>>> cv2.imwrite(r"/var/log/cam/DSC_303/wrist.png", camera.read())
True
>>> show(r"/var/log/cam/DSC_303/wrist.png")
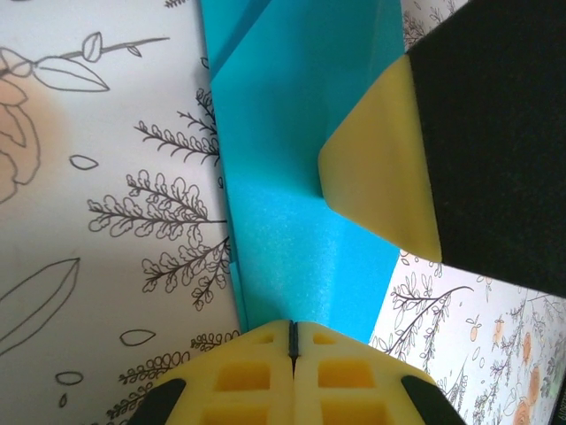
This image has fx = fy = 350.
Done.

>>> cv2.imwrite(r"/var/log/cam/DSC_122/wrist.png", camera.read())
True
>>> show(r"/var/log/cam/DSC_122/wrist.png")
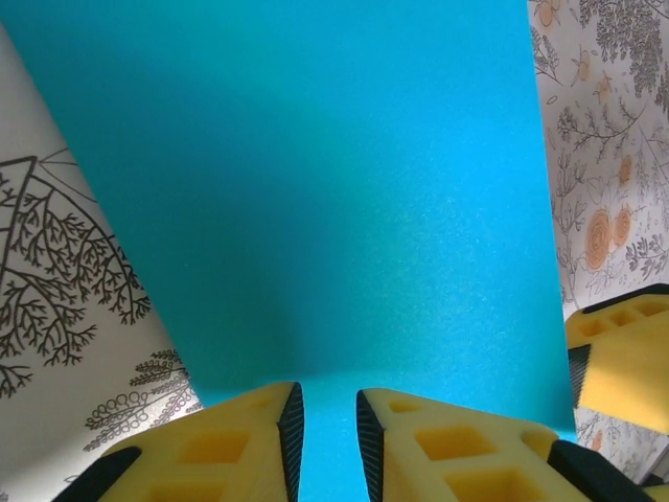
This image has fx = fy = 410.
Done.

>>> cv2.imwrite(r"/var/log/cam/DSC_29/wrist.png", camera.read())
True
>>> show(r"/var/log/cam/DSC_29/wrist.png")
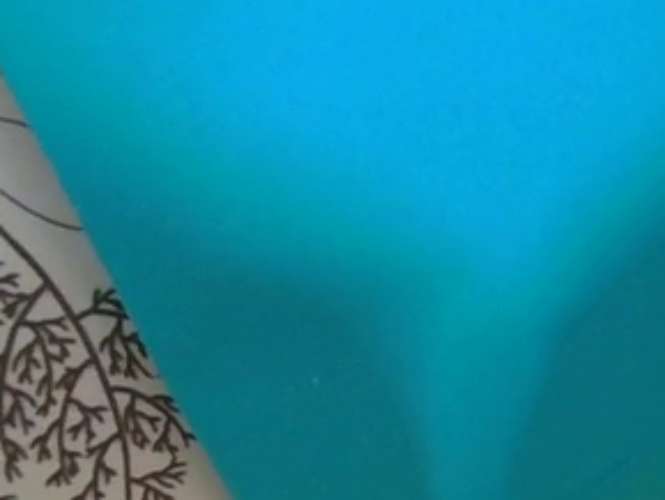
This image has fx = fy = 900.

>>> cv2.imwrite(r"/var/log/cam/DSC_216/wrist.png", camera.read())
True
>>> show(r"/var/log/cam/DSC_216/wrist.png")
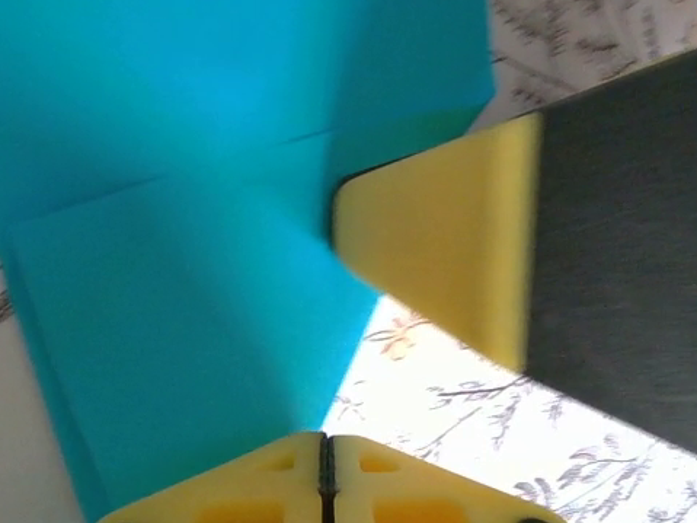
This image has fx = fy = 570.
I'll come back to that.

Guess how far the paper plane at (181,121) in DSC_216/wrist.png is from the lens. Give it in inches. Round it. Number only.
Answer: 3
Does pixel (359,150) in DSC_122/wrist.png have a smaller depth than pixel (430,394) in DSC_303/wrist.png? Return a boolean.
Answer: False
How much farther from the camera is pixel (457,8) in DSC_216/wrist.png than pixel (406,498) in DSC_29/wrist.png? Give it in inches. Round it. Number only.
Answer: 1
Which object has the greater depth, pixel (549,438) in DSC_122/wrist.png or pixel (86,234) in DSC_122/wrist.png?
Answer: pixel (86,234) in DSC_122/wrist.png
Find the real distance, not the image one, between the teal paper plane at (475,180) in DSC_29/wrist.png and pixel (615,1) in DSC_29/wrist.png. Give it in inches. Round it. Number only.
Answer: 1
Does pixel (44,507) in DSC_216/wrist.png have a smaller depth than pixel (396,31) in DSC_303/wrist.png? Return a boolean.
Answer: True
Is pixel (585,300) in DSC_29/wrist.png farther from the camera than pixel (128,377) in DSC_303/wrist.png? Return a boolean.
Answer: True
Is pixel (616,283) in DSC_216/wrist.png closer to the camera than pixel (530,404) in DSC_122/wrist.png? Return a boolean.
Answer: True
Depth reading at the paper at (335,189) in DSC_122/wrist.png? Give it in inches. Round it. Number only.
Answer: 4
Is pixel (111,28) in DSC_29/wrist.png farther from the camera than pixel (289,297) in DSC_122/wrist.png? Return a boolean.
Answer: False
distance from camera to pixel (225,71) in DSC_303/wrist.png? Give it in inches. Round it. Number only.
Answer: 3
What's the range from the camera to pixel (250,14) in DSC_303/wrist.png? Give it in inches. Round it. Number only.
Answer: 3
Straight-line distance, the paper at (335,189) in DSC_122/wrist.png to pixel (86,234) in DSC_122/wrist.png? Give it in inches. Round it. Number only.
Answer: 2
